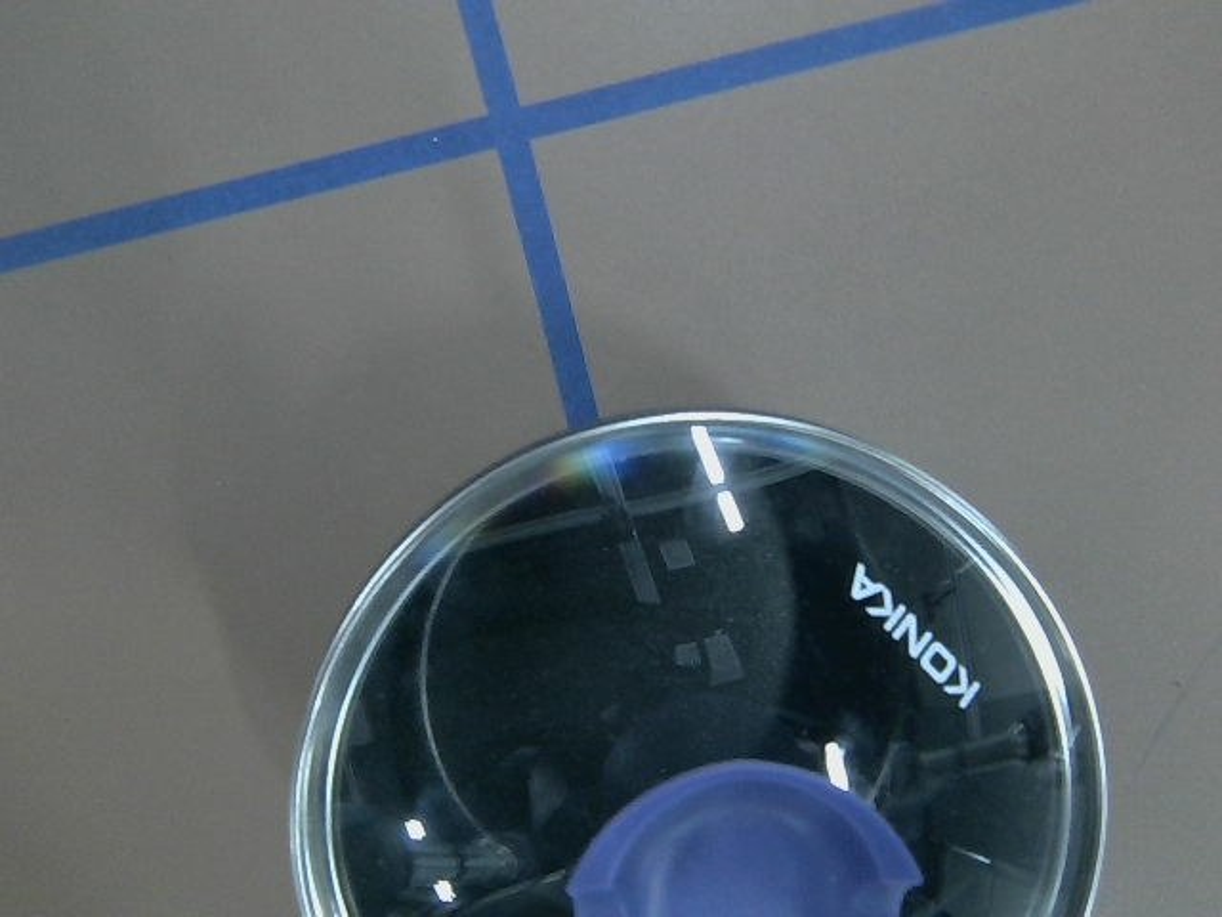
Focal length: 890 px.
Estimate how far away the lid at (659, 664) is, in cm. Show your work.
Actual size: about 17.0 cm
Opposite edges: (325, 664), (1079, 664)
Apparent size = 1079 - 325 = 754 px
Distance from the camera = focal length * actual size / apparent size = 890 * 17.0 / 754 = 20.1 cm
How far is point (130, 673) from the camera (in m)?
0.27
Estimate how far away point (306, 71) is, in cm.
26.3
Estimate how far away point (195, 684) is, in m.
0.28
